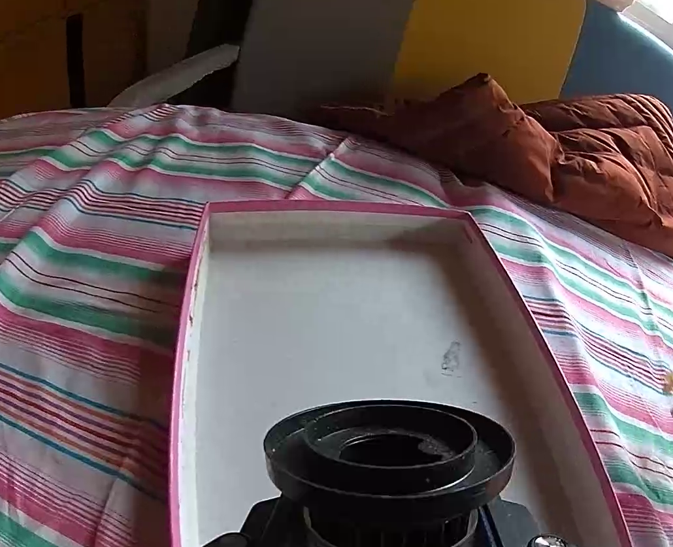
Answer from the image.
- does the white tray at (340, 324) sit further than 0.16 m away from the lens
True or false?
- True.
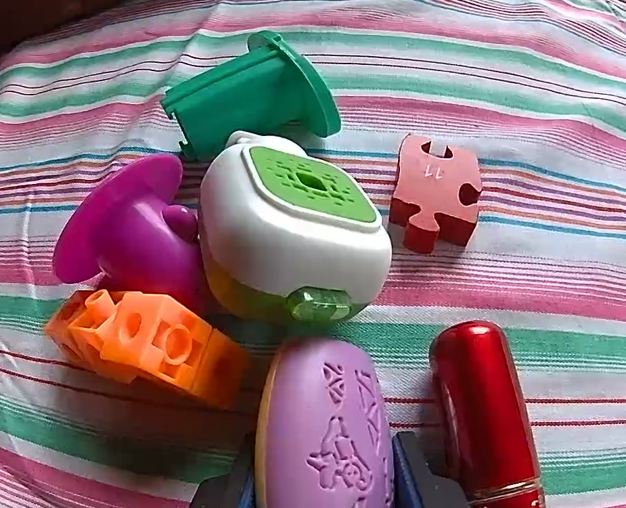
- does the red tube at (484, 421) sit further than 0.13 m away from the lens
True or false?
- False.
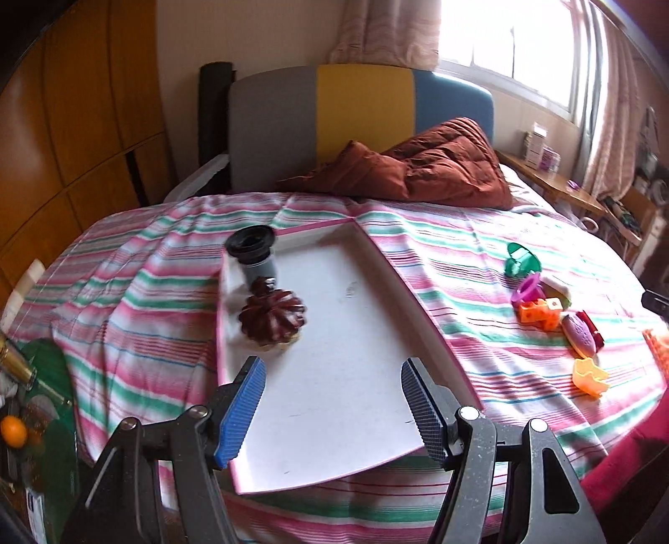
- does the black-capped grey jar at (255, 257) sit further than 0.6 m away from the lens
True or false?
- False.
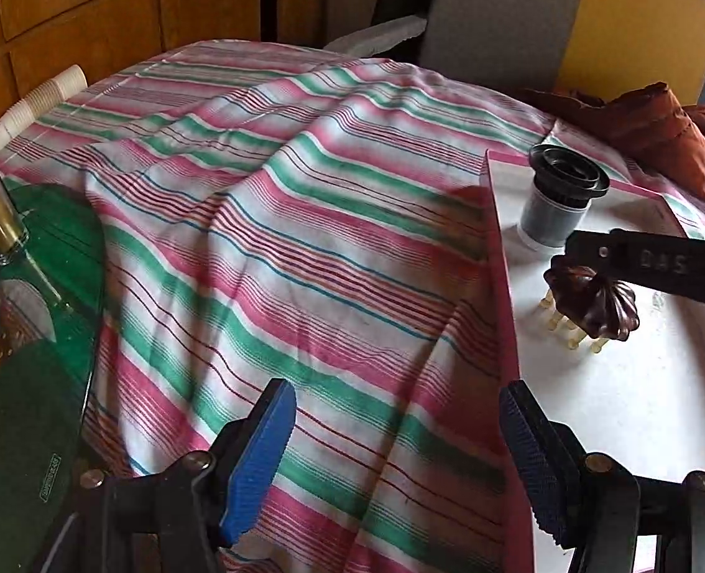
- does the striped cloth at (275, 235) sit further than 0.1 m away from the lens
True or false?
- True.
